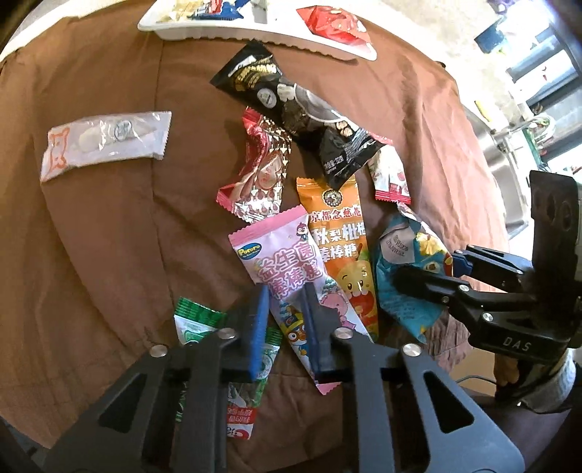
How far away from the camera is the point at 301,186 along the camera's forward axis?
147 mm

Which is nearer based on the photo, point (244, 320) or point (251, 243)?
point (244, 320)

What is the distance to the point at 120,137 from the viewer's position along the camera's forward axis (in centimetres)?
11.0

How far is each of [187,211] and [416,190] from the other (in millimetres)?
203

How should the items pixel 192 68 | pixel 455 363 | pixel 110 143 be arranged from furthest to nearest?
pixel 455 363 → pixel 192 68 → pixel 110 143

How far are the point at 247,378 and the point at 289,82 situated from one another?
0.159 metres

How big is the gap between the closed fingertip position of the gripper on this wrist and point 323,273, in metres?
0.025

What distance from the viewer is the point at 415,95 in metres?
0.242

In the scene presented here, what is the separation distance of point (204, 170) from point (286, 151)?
0.176 feet

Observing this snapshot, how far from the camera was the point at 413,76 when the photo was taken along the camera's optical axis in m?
0.262

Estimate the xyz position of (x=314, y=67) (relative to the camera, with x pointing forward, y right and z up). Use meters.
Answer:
(0.189, 0.031, 0.176)

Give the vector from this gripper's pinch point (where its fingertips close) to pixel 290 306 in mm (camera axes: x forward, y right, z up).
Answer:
(-6, 3, -7)

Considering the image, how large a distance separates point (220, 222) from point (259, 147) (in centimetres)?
5.0

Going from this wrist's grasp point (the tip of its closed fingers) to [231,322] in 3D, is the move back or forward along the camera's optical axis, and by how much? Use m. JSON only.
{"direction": "back", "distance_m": 0.047}

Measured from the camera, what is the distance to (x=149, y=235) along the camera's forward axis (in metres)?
0.113

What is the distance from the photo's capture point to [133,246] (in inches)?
4.26

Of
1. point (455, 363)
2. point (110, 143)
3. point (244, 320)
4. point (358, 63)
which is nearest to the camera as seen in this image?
point (244, 320)

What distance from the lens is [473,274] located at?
13.7cm

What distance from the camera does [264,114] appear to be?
147 mm

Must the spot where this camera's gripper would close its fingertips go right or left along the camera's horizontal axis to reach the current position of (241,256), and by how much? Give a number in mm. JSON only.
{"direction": "left", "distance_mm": 24}

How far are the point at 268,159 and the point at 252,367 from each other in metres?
0.109

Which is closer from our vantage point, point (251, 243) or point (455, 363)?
point (251, 243)

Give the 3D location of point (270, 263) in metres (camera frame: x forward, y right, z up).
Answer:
(0.124, -0.008, -0.016)

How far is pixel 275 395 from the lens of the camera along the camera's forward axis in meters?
0.117

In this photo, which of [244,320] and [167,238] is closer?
[244,320]

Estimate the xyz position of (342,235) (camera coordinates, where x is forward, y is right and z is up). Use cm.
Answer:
(14.4, 3.7, -0.1)

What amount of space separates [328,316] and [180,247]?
0.285 feet
